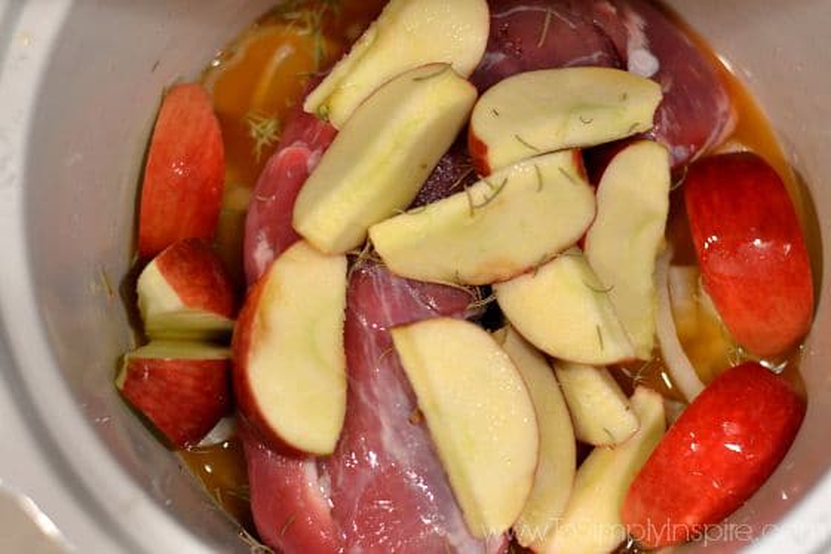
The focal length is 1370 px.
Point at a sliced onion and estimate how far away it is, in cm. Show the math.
Position in the image: (671, 334)
Edges: (658, 259), (687, 400)
Apparent size = sqrt((687 - 658)**2 + (400 - 259)**2) = 144 px
Physical size ~ 4.8 cm
Distance from the camera = focal length * physical size / apparent size = 1370 * 4.8 / 144 = 45.7 cm
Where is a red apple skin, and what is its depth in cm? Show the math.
Position in the image: (750, 251)
Edges: (720, 155), (782, 352)
Apparent size = sqrt((782 - 720)**2 + (352 - 155)**2) = 207 px
Physical size ~ 6.8 cm
Distance from the camera = focal length * physical size / apparent size = 1370 * 6.8 / 207 = 45.0 cm
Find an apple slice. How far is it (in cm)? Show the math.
Position in the image: (491, 226)
Edges: (385, 262), (592, 193)
Apparent size = sqrt((592 - 385)**2 + (262 - 193)**2) = 218 px
Physical size ~ 6.7 cm
Distance from the camera = focal length * physical size / apparent size = 1370 * 6.7 / 218 = 42.1 cm
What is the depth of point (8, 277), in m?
0.387
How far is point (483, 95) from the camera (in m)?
0.432
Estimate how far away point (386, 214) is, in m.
0.427
